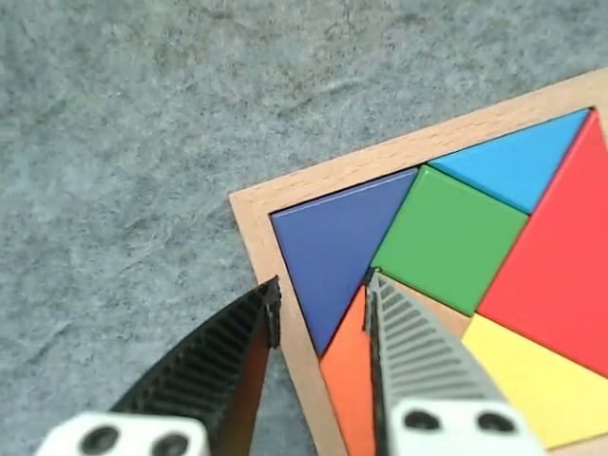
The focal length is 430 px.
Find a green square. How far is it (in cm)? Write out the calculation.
Position in the image: (446, 237)
Endpoints: (396, 213), (499, 266)
Span in the image = √((499 − 396)² + (266 − 213)²) = 116 px
Physical span ≈ 3.4 cm
Depth = focal length × physical span ÷ span in the image = 430 × 3.4 ÷ 116 = 12.6 cm
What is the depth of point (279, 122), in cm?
13.8
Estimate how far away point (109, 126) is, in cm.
14.1
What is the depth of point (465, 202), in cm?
12.9
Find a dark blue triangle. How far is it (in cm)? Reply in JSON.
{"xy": [332, 237], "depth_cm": 13.2}
